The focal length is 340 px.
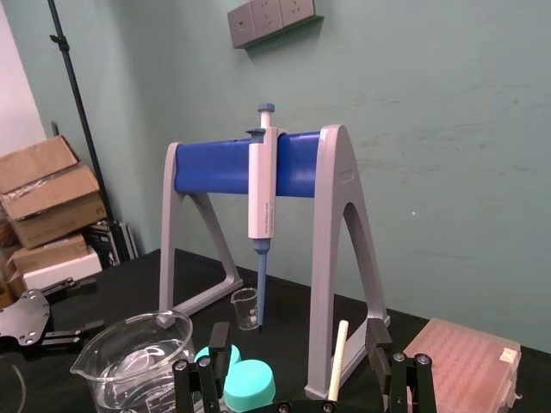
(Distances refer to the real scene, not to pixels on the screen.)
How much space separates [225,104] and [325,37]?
0.382 m

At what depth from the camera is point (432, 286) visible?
2.431ft

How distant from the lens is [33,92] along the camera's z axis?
7.489ft

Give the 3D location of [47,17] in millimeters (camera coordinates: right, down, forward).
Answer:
(-1221, -1029, 1778)

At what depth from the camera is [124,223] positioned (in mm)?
1673

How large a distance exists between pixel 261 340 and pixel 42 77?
2376 mm

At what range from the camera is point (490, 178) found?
607 mm

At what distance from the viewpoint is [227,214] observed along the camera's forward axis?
116.4cm

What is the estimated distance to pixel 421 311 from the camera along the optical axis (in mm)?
776

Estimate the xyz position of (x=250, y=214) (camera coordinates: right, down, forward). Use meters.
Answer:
(-0.030, 0.003, 0.367)

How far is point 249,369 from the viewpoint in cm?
23.3

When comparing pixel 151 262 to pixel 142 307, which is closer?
pixel 142 307

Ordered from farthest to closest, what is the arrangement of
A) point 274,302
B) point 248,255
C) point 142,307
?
1. point 248,255
2. point 142,307
3. point 274,302

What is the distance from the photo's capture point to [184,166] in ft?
1.629

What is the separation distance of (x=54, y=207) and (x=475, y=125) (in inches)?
70.17

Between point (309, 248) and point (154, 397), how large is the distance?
0.723 meters

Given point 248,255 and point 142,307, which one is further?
point 248,255

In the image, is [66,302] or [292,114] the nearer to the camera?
[66,302]

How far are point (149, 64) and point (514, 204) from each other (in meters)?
1.205

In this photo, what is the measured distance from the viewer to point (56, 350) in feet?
1.165

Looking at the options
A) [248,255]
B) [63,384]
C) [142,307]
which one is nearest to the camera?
[63,384]

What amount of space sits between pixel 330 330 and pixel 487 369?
0.141 metres

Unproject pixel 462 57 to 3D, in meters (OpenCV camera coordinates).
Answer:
(0.320, -0.270, 0.584)
